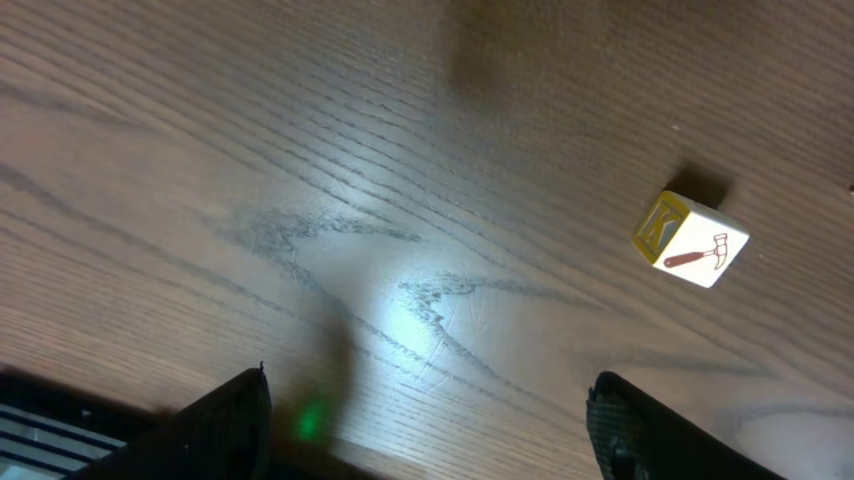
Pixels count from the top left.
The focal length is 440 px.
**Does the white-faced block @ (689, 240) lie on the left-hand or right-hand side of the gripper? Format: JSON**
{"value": "right"}

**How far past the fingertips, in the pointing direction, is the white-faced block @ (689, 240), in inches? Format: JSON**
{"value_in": 3.9}

